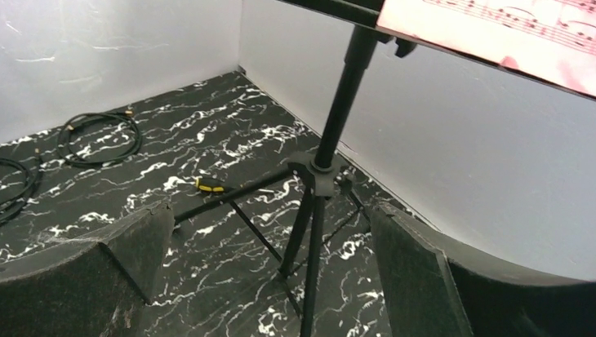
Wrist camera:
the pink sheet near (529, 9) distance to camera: 19.2 centimeters
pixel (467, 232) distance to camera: 69.0 centimeters
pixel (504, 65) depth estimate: 19.1 centimeters
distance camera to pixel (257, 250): 59.9 centimeters
